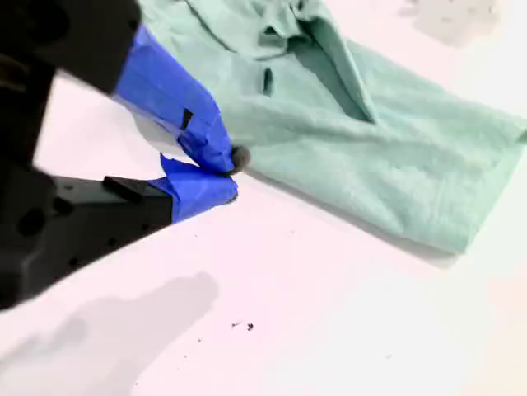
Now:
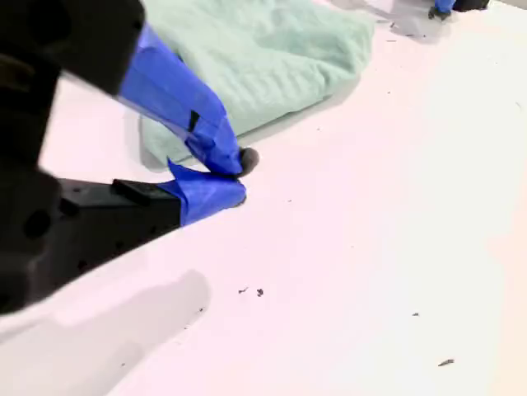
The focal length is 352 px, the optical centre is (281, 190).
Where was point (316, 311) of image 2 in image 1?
[315, 346]
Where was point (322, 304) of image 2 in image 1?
[322, 339]
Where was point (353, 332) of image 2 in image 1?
[347, 372]
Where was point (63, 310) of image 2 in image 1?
[103, 327]
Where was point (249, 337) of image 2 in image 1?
[249, 367]
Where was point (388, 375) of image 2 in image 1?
out of view
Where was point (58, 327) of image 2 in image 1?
[98, 341]
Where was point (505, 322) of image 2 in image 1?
[515, 376]
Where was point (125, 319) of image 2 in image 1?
[149, 339]
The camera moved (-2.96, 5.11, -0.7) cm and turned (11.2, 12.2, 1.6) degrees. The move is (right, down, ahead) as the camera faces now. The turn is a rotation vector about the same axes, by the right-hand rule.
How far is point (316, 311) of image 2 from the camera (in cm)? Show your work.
Match in image 1: (315, 346)
Lens distortion: too large to triangulate
Estimated depth ~ 14.9 cm
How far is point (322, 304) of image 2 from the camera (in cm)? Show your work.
Match in image 1: (322, 339)
Lens distortion: too large to triangulate
Estimated depth ~ 15.2 cm
